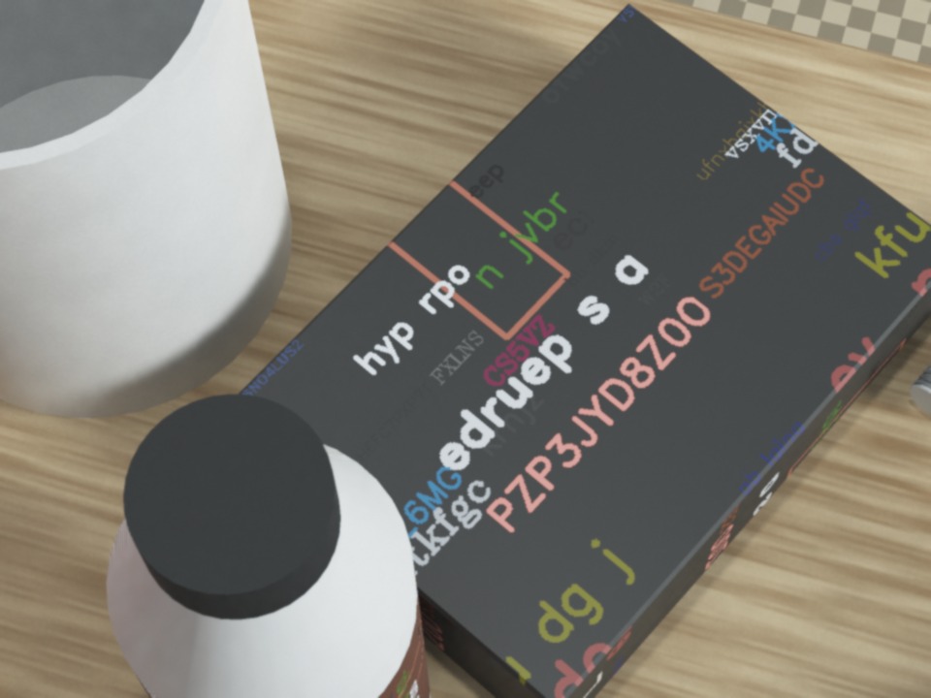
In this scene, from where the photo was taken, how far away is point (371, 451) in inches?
16.04

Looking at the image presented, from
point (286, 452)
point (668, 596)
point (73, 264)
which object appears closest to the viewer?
point (286, 452)

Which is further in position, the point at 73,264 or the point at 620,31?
the point at 620,31

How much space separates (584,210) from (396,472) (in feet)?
0.224

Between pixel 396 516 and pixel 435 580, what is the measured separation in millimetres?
65

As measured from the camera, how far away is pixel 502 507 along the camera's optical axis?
1.320 ft

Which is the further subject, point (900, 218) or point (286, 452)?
point (900, 218)

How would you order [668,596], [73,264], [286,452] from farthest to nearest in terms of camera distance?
[668,596] → [73,264] → [286,452]

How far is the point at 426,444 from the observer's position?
0.408 m

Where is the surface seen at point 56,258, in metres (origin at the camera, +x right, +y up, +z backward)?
(-0.073, 0.016, -0.374)

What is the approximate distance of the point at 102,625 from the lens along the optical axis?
1.400 feet

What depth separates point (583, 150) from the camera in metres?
0.433

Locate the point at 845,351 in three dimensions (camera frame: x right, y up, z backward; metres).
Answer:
(0.076, 0.000, -0.414)

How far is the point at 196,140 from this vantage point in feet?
1.210

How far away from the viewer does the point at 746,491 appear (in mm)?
403

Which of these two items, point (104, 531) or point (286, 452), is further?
point (104, 531)

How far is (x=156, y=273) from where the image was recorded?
39.4 centimetres

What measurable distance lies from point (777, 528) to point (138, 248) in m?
0.146

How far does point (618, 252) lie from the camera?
0.423 meters

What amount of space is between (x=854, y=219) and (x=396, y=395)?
101 mm

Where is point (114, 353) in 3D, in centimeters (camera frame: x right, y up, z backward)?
(-7.0, -0.1, -41.6)

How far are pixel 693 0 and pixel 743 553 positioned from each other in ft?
3.420
